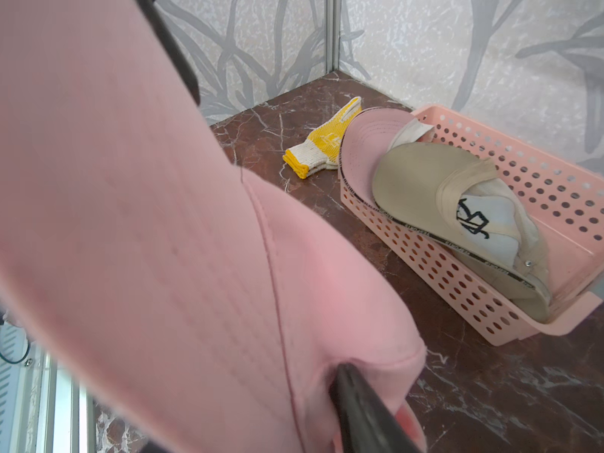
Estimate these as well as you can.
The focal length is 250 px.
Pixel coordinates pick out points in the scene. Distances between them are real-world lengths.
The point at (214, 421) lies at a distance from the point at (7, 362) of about 496 millimetres.
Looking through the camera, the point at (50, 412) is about 285 millimetres away.
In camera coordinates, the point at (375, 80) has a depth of 684 millimetres.
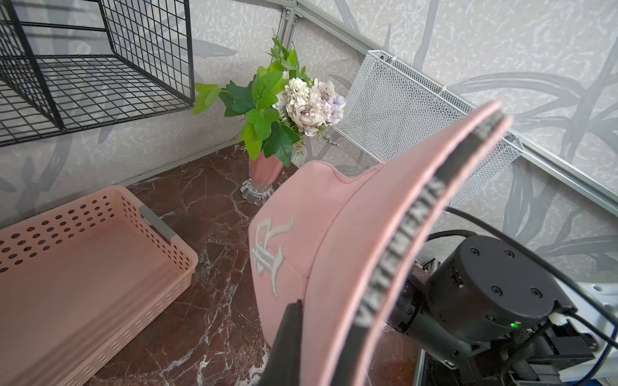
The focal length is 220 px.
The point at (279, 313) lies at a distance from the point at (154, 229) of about 383 millimetres.
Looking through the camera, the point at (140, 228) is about 407 millimetres away.
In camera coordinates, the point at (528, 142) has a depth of 454 millimetres.
